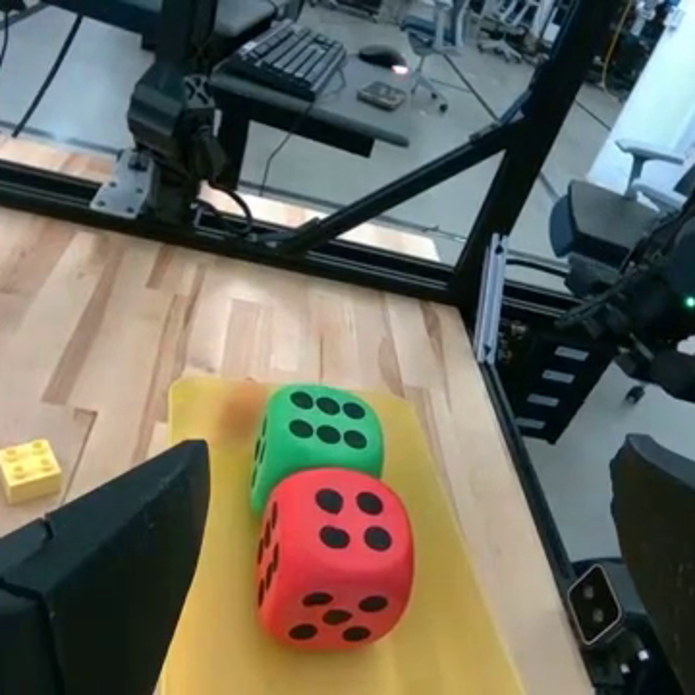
Query: For the next grasp on the yellow tray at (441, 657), shift left or shift right?
Result: Right.
Query: For the next grasp on the green die at (319, 423), shift left or shift right?
Result: Left.
Query: Tool tip moves 20 in along its heading. Still short of the yellow tray afterwards? Return a boolean.
Result: False
Query: Please tell me if, in the camera image, the end effector must shift up or down to be aimed at the yellow tray.
Result: Down.
Query: Along the line the hand is pointing, how far ahead of the fingertips does the green die at (319, 423) lie?
Result: Around 11.2 in.
